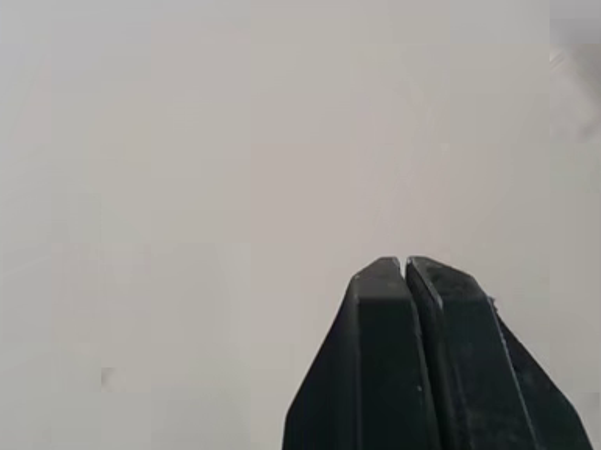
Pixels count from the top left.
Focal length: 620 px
the point at [327, 391] depth from viewpoint (inches): 2.6
the point at [425, 287] depth from viewpoint (inches): 3.0
the point at [491, 402] z distance from camera (inches): 2.4
distance between the point at [376, 324] and the point at [327, 391] (inches): 0.4
the point at [341, 344] observed depth (inches): 2.8
the point at [481, 330] camera depth (inches): 2.7
